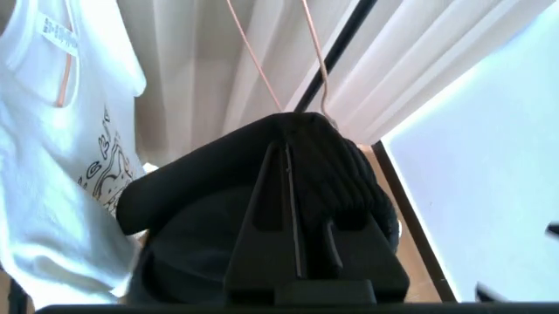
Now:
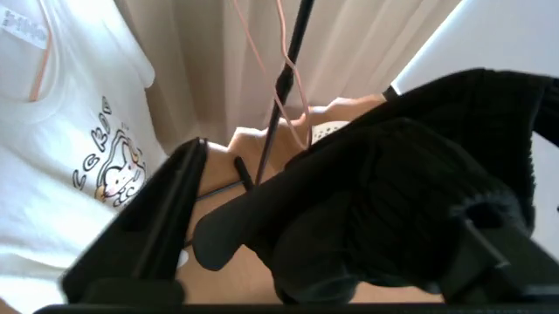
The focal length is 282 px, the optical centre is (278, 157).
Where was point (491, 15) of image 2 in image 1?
[480, 102]
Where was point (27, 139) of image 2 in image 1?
[42, 141]
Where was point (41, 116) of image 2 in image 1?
[60, 120]
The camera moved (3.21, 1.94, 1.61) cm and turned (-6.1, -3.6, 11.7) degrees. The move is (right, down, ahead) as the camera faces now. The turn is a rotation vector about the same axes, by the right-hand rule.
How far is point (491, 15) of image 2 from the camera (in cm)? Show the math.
Match in image 1: (480, 102)
Lens distortion: small
Without the rotation = (480, 102) rotated by (6.1, 3.6, -11.7) degrees = (496, 21)
Disparity in y = 21 − 15 = 6 px, too small to triangulate
Estimated depth ≈ 103.6 cm
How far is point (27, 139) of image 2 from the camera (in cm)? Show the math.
Match in image 1: (42, 141)
Lens distortion: small
Without the rotation = (42, 141) rotated by (6.1, 3.6, -11.7) degrees = (69, 157)
Disparity in x = 69 − 27 = 42 px
Pixels from centre = 69 − 278 = -209 px
Depth = (focal length × move right − pixels from centre × move ahead) / disparity = (282 × 3.21 − (-209) × 1.61) / 42 = (905.22 − (-336.49)) / 42 = 1241.71 / 42 = 29.6 cm
